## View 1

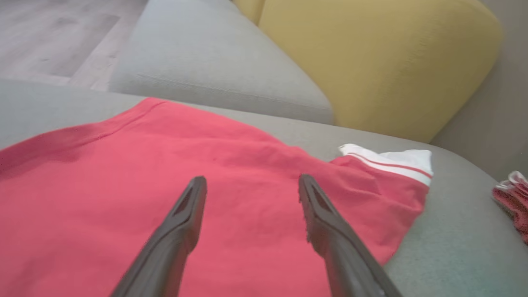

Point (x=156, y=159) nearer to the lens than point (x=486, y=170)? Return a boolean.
True
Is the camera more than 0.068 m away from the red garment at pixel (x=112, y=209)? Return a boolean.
True
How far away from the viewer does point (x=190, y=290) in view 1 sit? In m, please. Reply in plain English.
Somewhere near 0.133 m.
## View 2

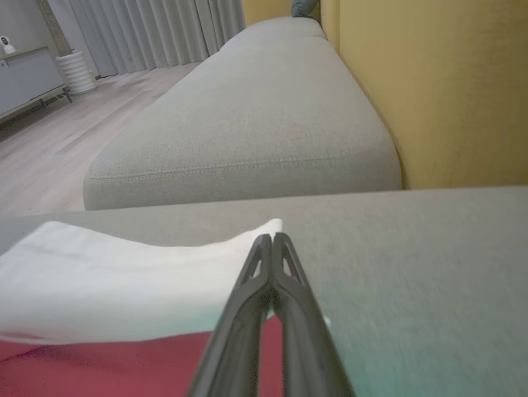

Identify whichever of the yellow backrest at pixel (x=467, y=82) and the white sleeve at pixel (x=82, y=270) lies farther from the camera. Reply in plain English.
The yellow backrest.
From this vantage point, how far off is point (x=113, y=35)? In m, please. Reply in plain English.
About 3.120 m.
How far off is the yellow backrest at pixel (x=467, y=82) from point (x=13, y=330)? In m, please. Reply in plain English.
I get 0.457 m.
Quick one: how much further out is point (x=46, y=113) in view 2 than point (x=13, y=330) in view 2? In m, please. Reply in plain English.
Point (x=46, y=113) in view 2 is farther by 2.302 m.
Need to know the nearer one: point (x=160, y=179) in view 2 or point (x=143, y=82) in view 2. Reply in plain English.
Point (x=160, y=179) in view 2, I think.
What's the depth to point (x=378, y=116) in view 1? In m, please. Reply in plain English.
0.633 m.
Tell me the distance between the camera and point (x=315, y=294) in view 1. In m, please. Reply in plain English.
0.159 m from the camera.
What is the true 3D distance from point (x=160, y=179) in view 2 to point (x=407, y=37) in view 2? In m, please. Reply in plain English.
Roughly 0.432 m.
